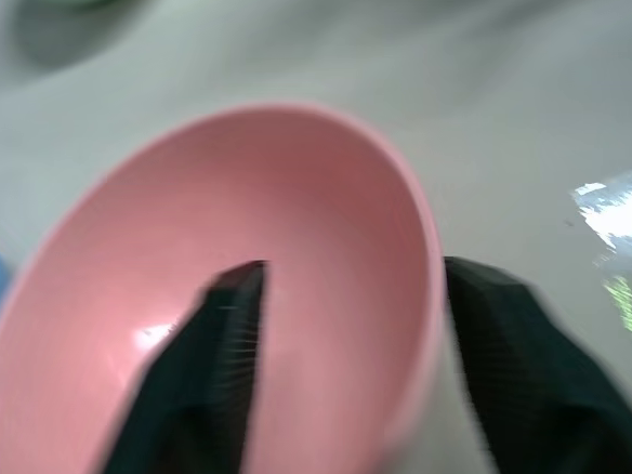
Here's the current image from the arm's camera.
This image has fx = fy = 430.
Depth check: is pixel column 100, row 320 in front of pixel column 483, row 10 from the camera's point of view?
Answer: Yes.
how far apart pixel column 483, row 10 and pixel column 267, row 49
Answer: About 10.5 centimeters, straight-line.
How far back from the lens is pixel column 267, row 49?
Answer: 22.3 centimeters or so.
